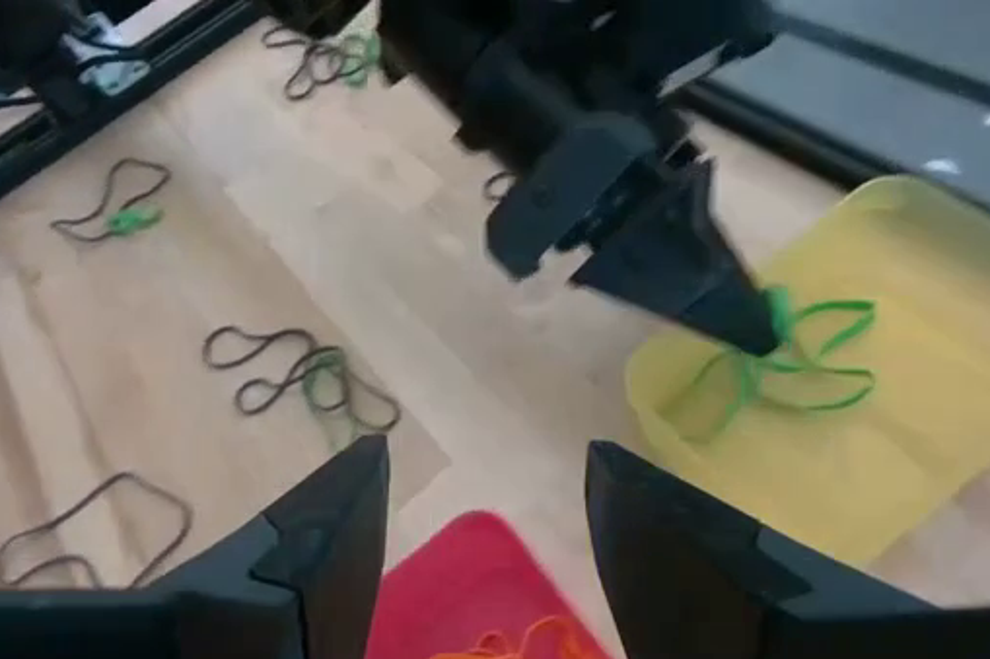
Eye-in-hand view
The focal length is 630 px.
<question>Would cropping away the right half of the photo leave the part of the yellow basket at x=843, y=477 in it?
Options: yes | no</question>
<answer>no</answer>
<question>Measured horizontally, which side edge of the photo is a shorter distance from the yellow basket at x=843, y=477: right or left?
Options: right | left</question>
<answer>right</answer>
